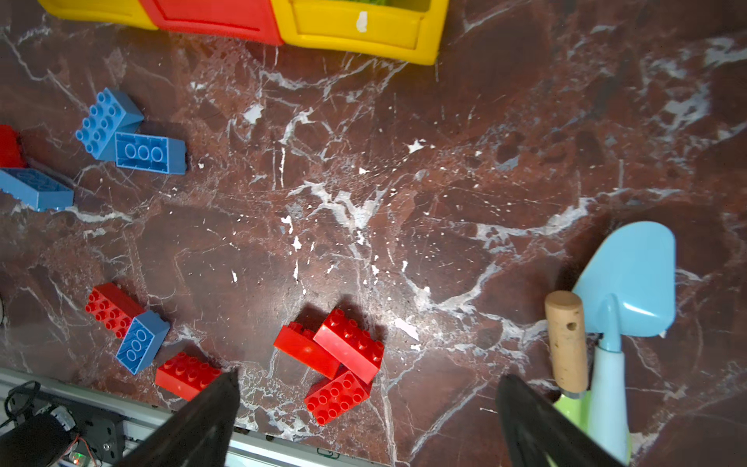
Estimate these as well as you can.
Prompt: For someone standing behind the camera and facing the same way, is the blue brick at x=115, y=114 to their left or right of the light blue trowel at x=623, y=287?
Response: Left.

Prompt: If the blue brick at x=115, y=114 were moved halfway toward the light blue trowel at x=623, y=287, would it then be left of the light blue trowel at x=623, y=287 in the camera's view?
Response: Yes.

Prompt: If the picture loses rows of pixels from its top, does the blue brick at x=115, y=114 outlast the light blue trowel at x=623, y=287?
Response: No.

